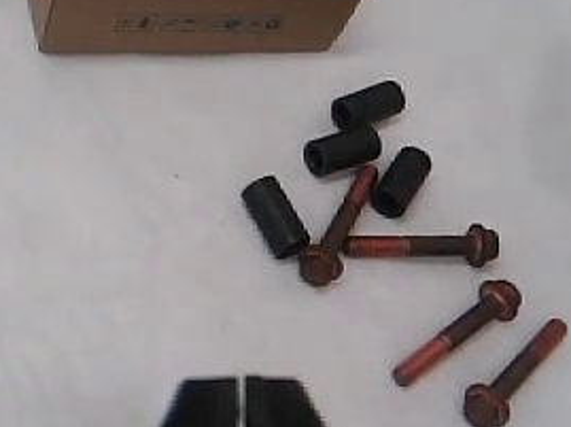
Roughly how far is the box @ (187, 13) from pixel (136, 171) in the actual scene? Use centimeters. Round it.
7 cm
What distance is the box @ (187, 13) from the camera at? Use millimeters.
459 mm
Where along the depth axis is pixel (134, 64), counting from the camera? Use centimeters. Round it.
48 cm
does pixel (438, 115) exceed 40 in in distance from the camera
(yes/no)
no
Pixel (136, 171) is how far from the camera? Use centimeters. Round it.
45 cm
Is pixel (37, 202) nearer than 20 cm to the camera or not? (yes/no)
no
